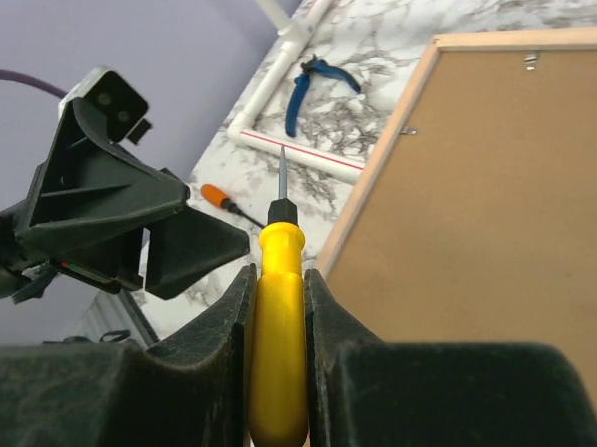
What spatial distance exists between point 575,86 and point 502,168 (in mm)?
81

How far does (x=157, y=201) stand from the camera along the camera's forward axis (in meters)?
0.18

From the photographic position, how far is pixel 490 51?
361 mm

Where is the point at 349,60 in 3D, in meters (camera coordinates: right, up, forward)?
(0.076, 0.242, 0.581)

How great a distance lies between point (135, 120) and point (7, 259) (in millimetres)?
130

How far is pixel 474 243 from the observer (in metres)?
0.31

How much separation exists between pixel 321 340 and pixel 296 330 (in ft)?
0.12

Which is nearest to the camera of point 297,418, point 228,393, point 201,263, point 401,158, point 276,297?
point 228,393

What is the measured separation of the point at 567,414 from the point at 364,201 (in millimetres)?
373

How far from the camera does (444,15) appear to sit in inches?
19.52

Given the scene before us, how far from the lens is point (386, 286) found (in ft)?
1.15

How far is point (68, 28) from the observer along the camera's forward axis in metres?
0.60

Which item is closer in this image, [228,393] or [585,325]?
[228,393]

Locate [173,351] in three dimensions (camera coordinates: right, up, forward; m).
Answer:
(-0.024, -0.024, 0.075)

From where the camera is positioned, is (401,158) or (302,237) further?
(401,158)

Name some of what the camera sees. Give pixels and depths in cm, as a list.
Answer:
- screwdriver (278, 323): 11.6 cm

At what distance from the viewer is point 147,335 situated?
1.959ft

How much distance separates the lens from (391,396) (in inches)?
1.23
